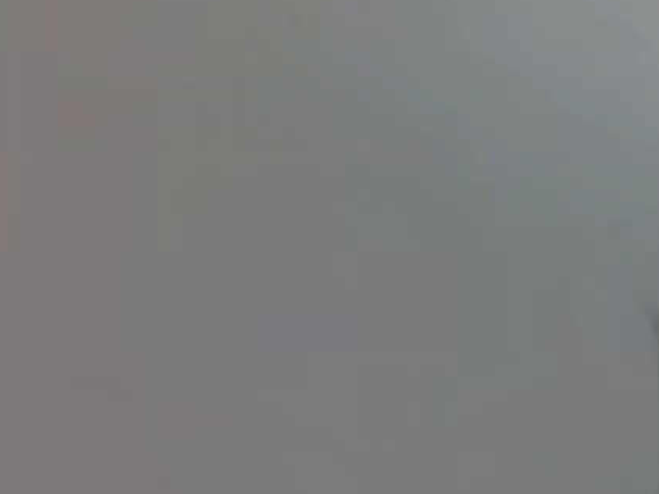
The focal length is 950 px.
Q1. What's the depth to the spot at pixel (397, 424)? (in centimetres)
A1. Around 31.3 centimetres

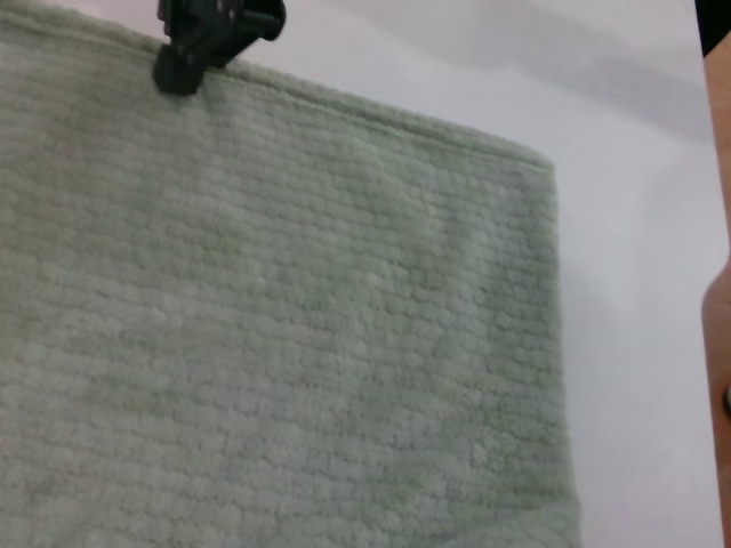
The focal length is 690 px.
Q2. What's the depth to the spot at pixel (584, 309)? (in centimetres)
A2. Around 35.0 centimetres

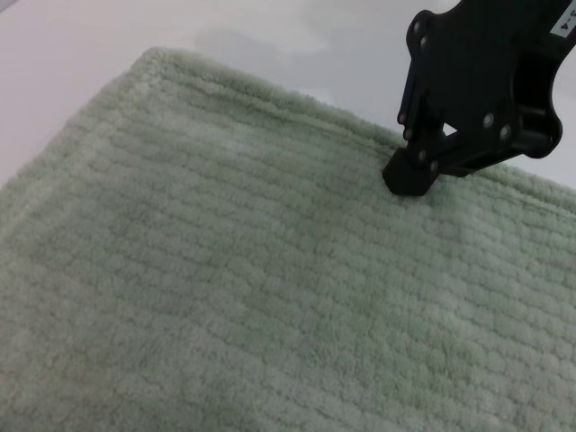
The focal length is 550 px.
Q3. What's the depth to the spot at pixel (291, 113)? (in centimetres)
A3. Around 29.5 centimetres

